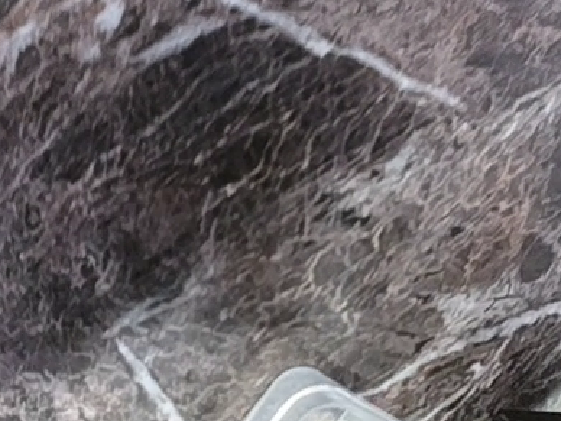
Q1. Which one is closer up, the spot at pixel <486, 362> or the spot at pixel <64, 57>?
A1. the spot at pixel <64, 57>

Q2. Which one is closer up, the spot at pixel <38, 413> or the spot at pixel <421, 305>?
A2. the spot at pixel <38, 413>

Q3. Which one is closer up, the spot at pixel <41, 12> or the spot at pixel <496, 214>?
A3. the spot at pixel <41, 12>

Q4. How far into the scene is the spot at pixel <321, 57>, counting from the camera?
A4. roughly 4.5 in

